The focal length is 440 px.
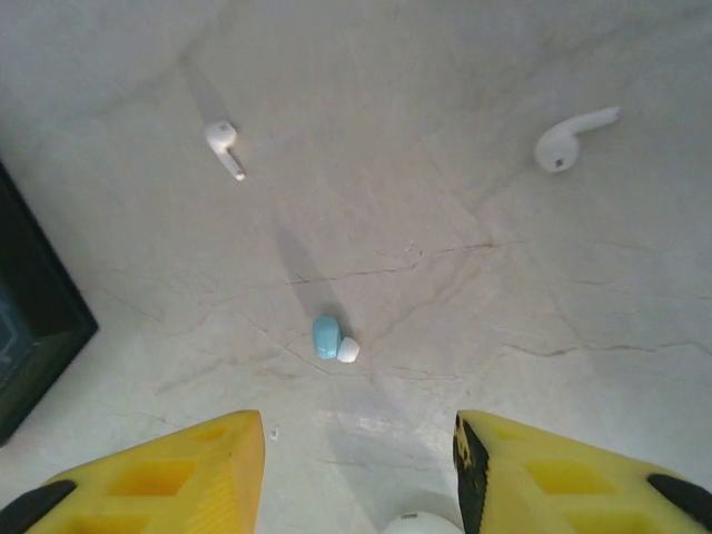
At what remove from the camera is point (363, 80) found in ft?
0.69

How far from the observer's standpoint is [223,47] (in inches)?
9.55

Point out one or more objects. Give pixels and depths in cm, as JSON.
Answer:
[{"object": "loose blue earbud", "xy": [326, 336], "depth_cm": 21.6}]

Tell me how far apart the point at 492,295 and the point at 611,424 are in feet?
0.23

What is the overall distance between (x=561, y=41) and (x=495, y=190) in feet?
0.21

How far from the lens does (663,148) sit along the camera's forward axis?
0.535ft

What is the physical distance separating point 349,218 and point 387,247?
0.97 inches

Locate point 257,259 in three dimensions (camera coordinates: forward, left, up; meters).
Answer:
(0.245, 0.052, 0.005)

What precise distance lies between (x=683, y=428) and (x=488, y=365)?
7.5 cm

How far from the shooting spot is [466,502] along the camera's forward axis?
0.09m

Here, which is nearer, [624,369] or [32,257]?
[624,369]

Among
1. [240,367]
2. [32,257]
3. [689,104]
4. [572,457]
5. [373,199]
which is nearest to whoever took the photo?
[572,457]

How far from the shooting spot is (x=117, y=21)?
275 millimetres

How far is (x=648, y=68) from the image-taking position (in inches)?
6.41

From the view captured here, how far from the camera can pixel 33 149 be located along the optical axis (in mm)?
322

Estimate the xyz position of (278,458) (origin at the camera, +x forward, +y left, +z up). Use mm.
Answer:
(251, 42, -110)

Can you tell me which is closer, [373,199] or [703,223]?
[703,223]

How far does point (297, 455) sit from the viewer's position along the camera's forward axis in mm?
246
